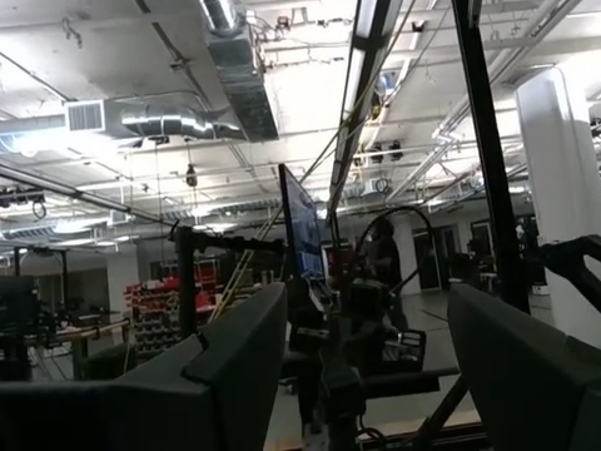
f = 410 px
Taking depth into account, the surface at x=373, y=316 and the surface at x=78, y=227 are 5.97 m apart.
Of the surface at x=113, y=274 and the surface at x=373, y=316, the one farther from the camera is the surface at x=113, y=274.
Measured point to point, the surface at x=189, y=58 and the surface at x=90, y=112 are 0.99 m apart.
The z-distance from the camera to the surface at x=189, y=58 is 3.39 m.
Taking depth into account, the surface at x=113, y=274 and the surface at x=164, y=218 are 1.01 m apart.
